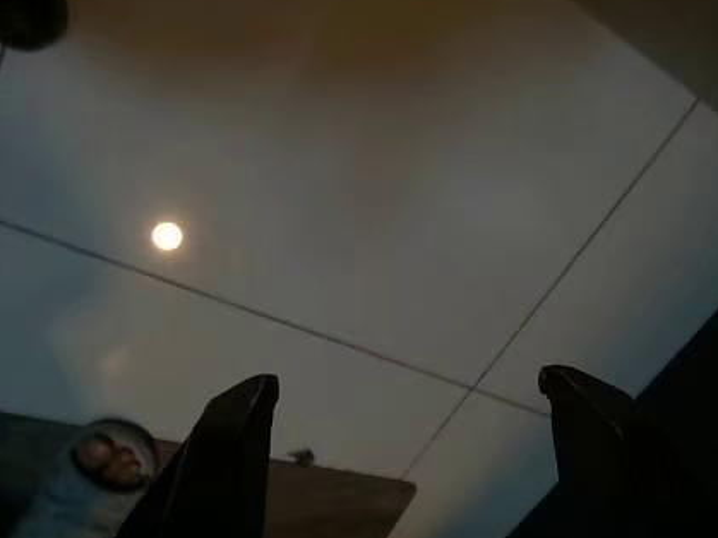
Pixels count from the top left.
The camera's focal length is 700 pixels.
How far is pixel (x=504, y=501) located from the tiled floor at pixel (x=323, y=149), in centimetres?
58.8

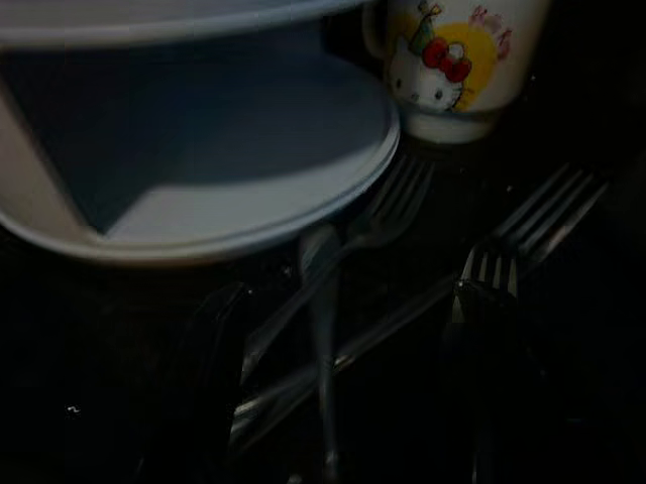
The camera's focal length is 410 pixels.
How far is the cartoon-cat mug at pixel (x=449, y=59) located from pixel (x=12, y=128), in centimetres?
19.4

